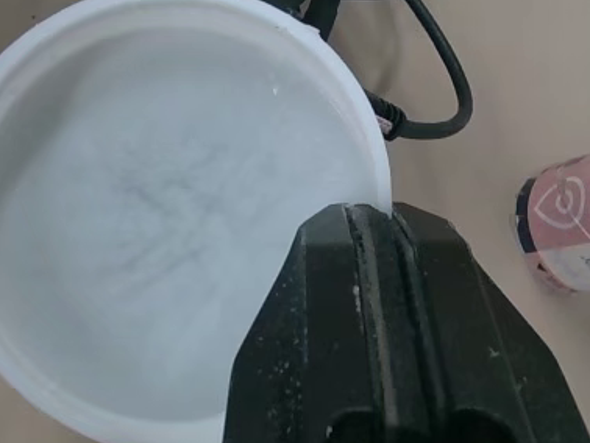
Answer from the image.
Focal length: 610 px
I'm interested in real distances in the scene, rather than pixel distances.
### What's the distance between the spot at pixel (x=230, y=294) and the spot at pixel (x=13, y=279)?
1.5in

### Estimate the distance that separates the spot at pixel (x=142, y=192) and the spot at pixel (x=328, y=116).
1.5in

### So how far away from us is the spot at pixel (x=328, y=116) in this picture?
4.3in

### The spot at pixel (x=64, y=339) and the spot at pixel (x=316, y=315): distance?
2.4in

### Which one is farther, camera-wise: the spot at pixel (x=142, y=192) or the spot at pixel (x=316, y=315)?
the spot at pixel (x=142, y=192)

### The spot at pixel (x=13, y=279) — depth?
4.1in

